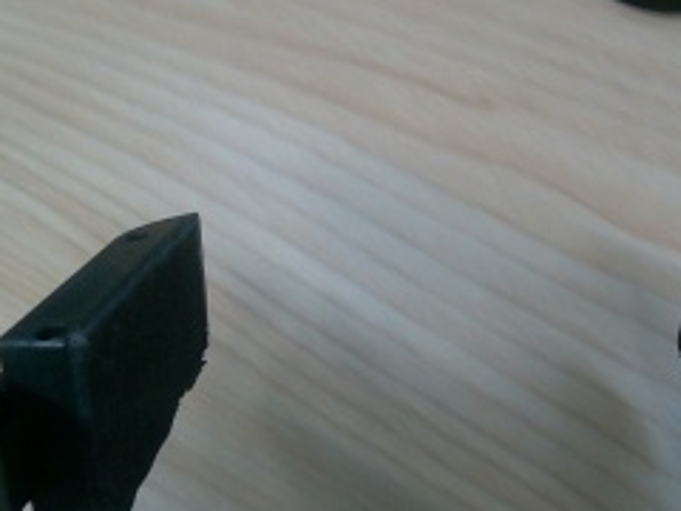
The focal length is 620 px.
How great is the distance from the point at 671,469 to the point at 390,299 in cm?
5.9

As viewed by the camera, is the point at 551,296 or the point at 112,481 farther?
the point at 551,296

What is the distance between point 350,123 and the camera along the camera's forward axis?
14.9 centimetres

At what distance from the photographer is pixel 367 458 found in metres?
0.11

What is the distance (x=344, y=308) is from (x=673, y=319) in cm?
6.5

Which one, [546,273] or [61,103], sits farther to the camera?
[61,103]

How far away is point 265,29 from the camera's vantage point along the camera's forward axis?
0.17 metres

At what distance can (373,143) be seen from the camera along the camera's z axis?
0.15 metres

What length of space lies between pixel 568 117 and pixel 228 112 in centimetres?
8.4

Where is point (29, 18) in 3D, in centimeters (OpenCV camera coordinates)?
(-8.9, -6.8, 17.9)

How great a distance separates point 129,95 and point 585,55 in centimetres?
11.8

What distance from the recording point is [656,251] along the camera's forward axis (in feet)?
0.41

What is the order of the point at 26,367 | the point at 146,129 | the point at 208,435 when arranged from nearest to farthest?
the point at 26,367 < the point at 208,435 < the point at 146,129

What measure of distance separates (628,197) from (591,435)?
0.05 meters

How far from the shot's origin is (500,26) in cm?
16.1

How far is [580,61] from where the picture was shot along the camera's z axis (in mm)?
152

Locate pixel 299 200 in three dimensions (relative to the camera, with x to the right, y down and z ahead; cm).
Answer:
(-0.9, -1.3, 14.0)

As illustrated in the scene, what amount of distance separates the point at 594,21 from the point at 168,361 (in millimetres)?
140

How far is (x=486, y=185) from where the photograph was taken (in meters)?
0.14

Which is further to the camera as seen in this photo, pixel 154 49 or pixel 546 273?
pixel 154 49

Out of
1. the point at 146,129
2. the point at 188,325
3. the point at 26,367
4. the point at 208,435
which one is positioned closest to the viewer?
the point at 26,367

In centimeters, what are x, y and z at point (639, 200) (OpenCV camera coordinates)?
(6.6, -1.2, 13.1)

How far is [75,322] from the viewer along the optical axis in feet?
0.22
